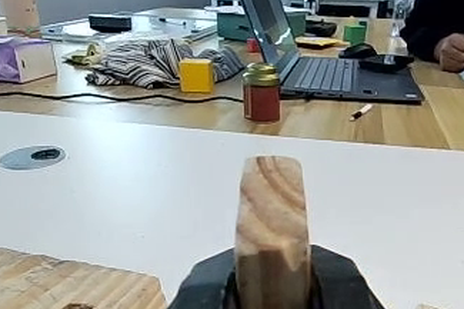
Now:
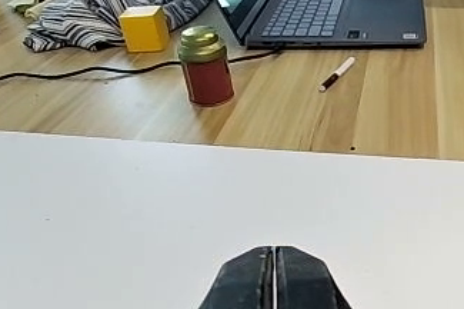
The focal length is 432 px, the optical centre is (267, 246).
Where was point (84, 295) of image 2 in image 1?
[208, 203]
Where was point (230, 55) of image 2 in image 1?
hidden
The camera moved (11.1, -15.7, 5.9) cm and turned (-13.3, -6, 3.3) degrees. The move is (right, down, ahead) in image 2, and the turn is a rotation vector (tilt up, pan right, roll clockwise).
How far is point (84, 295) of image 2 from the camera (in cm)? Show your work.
Match in image 1: (208, 203)
Lens distortion: small
Without the rotation = (208, 203) rotated by (13.3, 6, -3.3) degrees = (246, 101)
Parallax in y = 101 − 295 = -194 px
Pixels from centre = 101 − 246 = -145 px
Depth = (focal length × move down − pixels from centre × move ahead) ÷ parallax = (432 × (-15.7) − (-145) × 5.9) ÷ (-194) = (-6782.4 − (-855.5)) ÷ (-194) = -5926.9 ÷ (-194) = 30.6 cm
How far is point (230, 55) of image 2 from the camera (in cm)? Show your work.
Match in image 1: hidden, so can't triangulate
Estimated depth ≈ 60.7 cm
